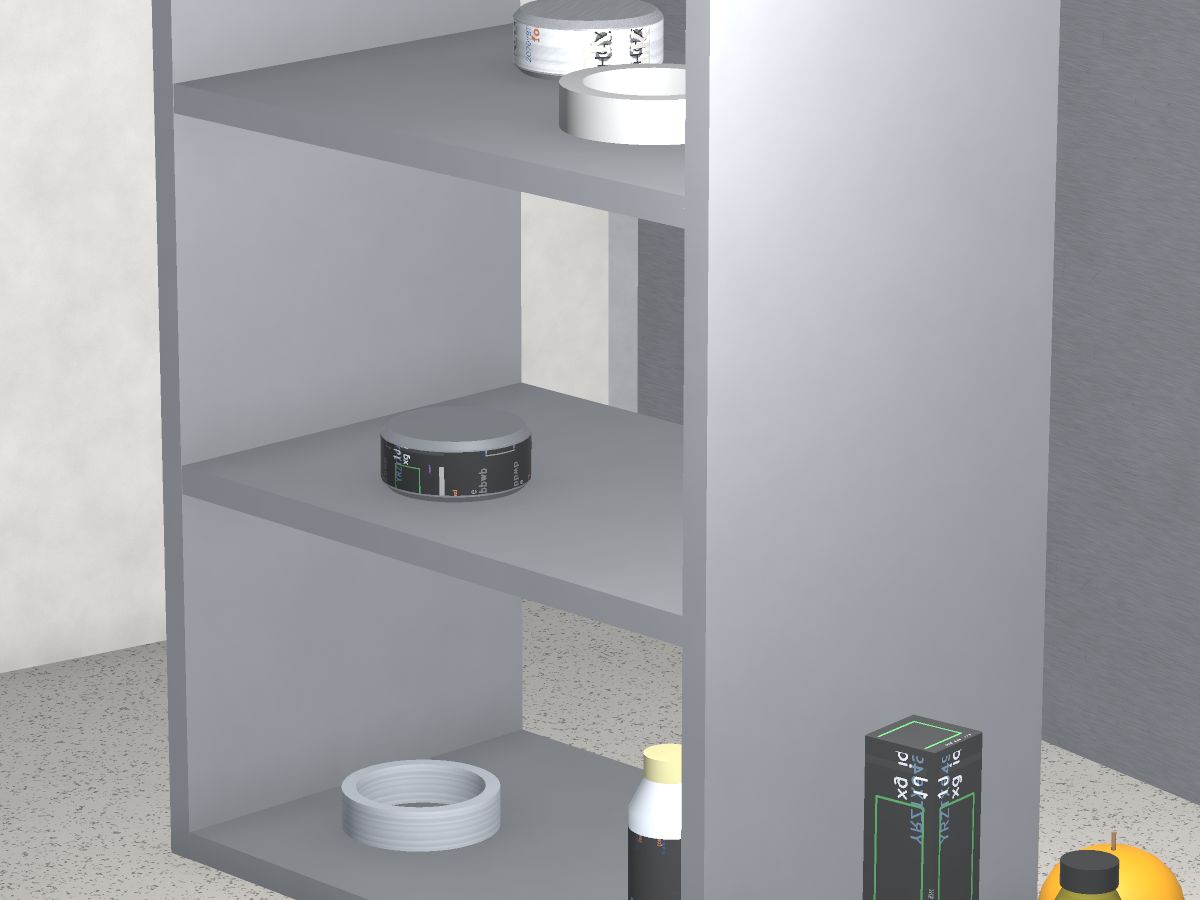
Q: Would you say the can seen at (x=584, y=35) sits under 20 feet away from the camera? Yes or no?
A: Yes
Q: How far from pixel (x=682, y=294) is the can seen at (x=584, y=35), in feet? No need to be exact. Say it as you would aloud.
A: Two feet
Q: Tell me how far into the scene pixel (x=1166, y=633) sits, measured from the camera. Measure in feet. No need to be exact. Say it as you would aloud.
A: Ten feet
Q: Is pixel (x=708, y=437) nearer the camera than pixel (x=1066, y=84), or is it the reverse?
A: Pixel (x=708, y=437)
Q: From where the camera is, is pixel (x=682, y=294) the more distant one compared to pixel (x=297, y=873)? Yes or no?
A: Yes
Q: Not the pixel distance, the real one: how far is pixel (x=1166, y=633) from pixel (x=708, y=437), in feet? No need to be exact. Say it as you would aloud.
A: Two feet
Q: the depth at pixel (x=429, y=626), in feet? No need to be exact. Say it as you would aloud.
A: Ten feet
